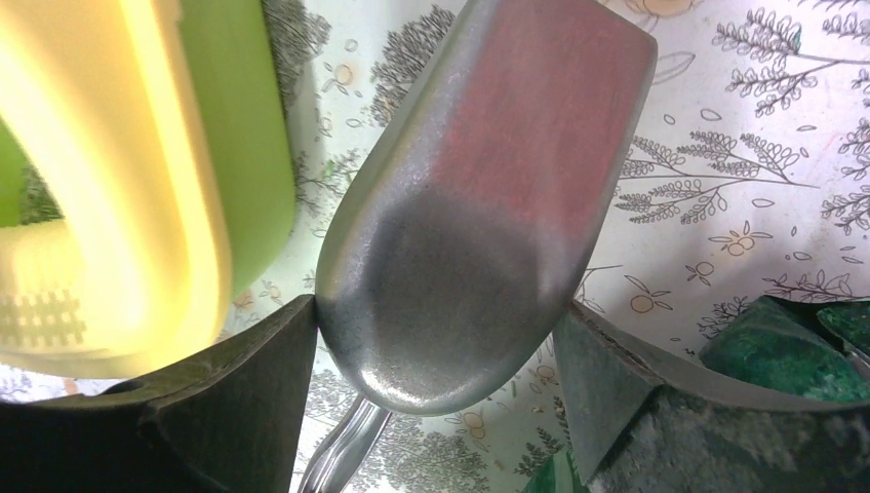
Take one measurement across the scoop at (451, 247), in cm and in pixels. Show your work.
Physical size ≈ 7.0 cm
Edge pixels: (346, 195), (567, 306)
Apparent size = √((567 - 346)² + (306 - 195)²) = 247 px
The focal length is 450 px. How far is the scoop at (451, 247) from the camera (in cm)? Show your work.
Depth = focal length · physical size / apparent size = 450 · 7.0 / 247 = 12.8 cm
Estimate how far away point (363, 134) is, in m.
0.215
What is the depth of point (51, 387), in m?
0.427
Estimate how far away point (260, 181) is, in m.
0.195
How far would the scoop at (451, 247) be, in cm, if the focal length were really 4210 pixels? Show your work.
Depth = focal length · physical size / apparent size = 4210 · 7.0 / 247 = 119.3 cm
